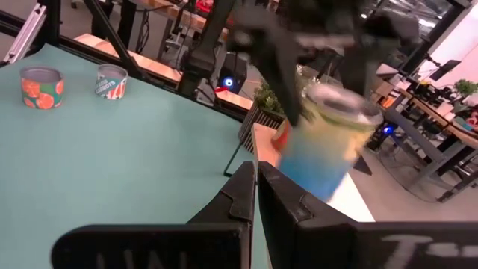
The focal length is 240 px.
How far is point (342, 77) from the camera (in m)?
0.25
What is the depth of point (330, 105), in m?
0.21
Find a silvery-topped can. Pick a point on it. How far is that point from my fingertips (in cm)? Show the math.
Where the fingertips would meet: pixel (261, 174), depth ~ 10.9 cm
Silvery-topped can: pixel (340, 119), depth ~ 19.4 cm
Forward = object depth - fingertip depth = 19.4 - 10.9 = 8.5 cm
Right of the fingertips ~ 7.2 cm
Down from the fingertips ~ -3.0 cm
Distance = sqrt(forward**2 + right**2 + down**2) = sqrt(8.5**2 + 7.2**2 + (-3.0)**2) = 11.5 cm
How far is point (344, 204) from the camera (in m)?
0.38
